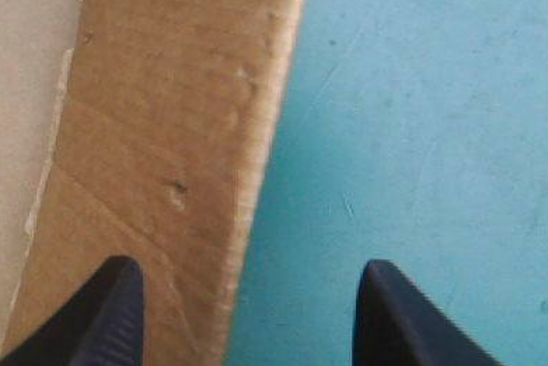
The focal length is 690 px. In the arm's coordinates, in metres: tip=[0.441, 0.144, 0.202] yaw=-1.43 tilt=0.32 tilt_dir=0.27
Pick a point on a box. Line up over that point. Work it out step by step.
Box: pixel (0, 140)
Spot straight below the gripper: (249, 294)
Gap right in the picture: about -0.086 m
Gap up in the picture: about 0.020 m
Picture right, in the arm's axes = (cos(yaw), sin(yaw)) = (cos(-1.43), sin(-1.43)) = (0.140, -0.990)
Picture up, in the arm's axes = (-sin(yaw), cos(yaw)) = (0.990, 0.140)
Move = gap right * picture right + gap up * picture up = -0.086 * (0.140, -0.990) + 0.020 * (0.990, 0.140) = (0.008, 0.088) m
Goal = tip + move = (0.441, 0.144) + (0.008, 0.088) = (0.449, 0.232) m
Length of the move = sqrt(0.008^2 + 0.088^2) = 0.088 m
Already lined up (within 0.02 m)? 0.088 >= 0.02, so no
